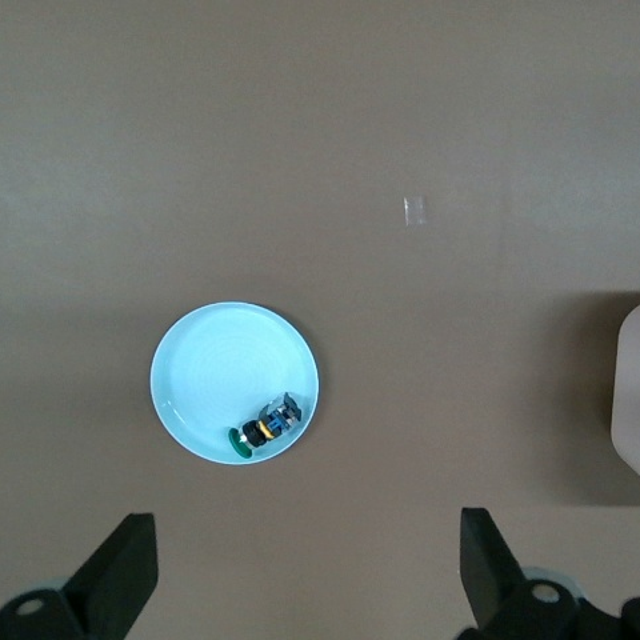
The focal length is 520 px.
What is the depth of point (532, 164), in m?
0.55
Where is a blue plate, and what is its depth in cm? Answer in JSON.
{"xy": [228, 356], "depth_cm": 57.9}
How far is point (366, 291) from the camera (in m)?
0.57
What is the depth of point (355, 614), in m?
0.63
